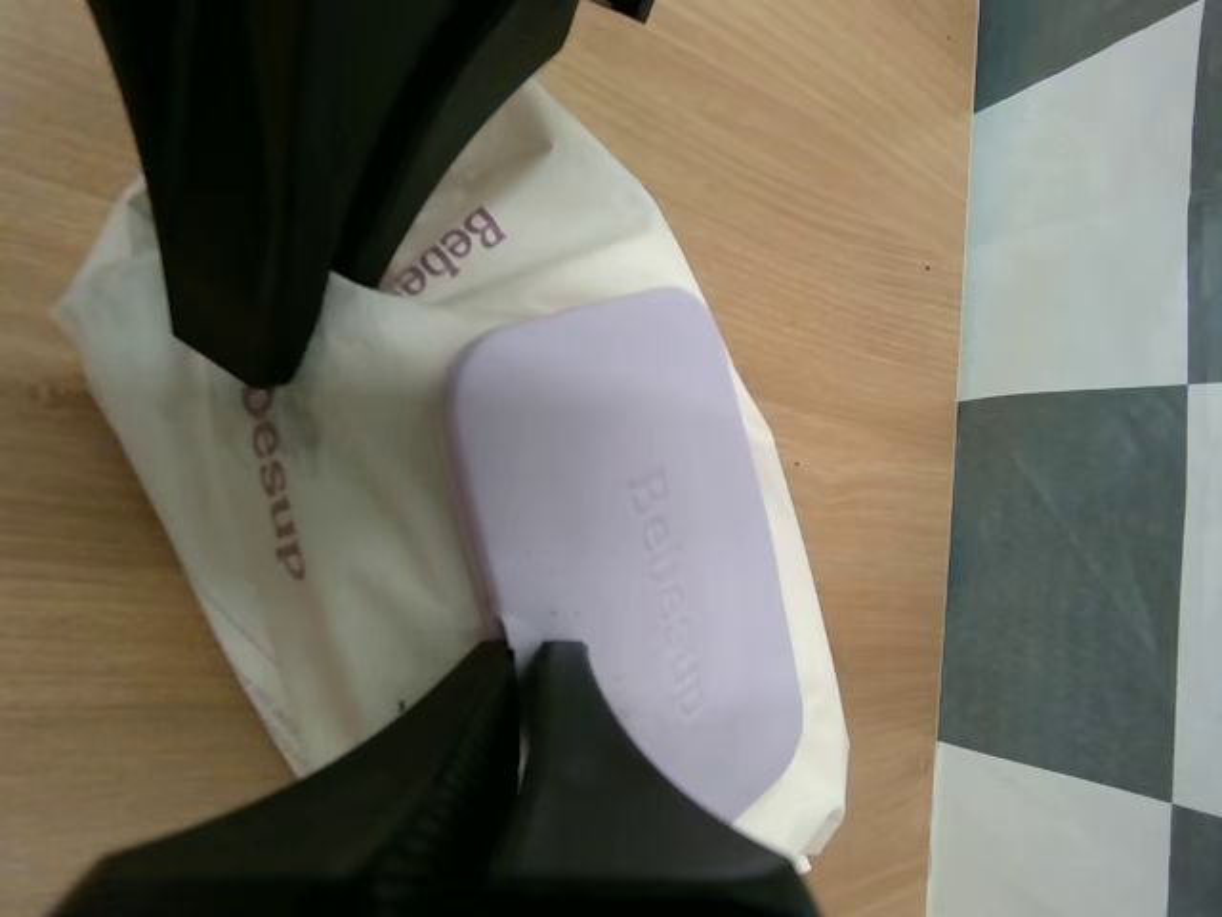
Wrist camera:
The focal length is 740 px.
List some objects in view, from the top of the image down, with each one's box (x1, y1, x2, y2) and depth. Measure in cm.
checkered mat: [930, 0, 1222, 917]; 28.6 cm
white wet wipes pack: [57, 84, 848, 856]; 12.0 cm

